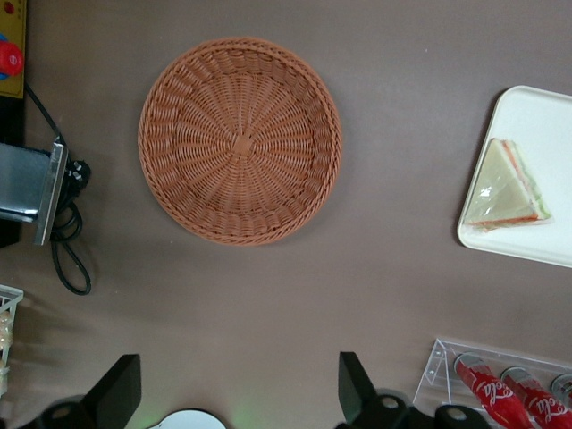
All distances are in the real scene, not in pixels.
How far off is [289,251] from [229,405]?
32.5 centimetres

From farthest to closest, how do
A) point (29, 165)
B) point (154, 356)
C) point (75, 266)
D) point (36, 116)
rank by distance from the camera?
point (154, 356) > point (75, 266) > point (36, 116) > point (29, 165)

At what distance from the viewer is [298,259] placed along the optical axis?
23.34 inches

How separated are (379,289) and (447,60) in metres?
0.38

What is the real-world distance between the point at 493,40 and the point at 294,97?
1.030 ft

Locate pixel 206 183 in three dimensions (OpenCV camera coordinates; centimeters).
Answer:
(-12.9, -5.6, 55.0)

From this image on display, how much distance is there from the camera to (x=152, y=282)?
0.60m

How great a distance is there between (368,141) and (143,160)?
0.34 metres

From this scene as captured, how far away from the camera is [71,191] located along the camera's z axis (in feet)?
1.77

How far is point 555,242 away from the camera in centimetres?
58.9

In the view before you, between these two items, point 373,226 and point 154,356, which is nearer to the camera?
point 373,226

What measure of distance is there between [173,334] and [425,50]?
630 mm

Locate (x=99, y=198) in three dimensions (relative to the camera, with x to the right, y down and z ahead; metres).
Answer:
(-0.309, -0.033, 0.566)

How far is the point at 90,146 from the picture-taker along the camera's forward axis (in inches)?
21.54

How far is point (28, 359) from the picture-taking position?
62.7 cm

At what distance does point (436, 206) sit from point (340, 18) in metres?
0.33

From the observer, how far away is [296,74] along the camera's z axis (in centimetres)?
48.8

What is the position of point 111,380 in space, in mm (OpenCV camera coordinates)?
(-60, 55, 117)

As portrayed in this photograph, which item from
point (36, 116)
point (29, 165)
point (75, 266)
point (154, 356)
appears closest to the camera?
point (29, 165)

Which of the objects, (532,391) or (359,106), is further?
(532,391)

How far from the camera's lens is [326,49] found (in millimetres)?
522

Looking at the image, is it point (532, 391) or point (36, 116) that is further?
point (532, 391)

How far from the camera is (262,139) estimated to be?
0.54 meters
